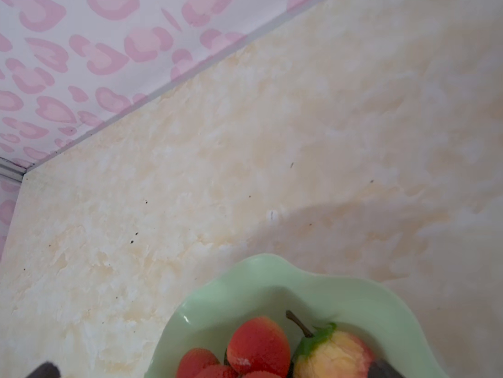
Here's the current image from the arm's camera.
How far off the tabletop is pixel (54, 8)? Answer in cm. about 16 centimeters
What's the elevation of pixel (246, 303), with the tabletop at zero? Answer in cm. about 5 centimeters
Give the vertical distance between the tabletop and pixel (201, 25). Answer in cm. about 3 centimeters
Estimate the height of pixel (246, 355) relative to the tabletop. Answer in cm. about 8 centimeters
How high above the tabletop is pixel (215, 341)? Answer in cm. about 4 centimeters
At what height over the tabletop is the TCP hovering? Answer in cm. about 16 centimeters
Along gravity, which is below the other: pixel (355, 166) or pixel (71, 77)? pixel (355, 166)
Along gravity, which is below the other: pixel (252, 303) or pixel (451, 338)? pixel (451, 338)
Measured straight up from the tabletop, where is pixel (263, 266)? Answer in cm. about 6 centimeters
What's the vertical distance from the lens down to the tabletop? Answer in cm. about 25 centimeters
